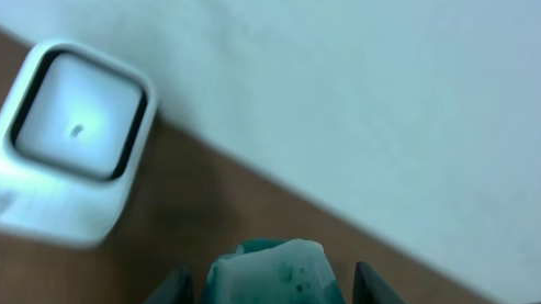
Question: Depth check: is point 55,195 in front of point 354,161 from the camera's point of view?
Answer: Yes

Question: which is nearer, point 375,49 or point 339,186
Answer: Point 375,49

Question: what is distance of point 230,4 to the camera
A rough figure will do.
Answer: 275 mm

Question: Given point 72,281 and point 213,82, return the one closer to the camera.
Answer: Point 72,281

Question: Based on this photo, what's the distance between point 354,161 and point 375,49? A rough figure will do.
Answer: 142 mm

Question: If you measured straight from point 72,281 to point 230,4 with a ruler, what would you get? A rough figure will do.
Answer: 237 mm

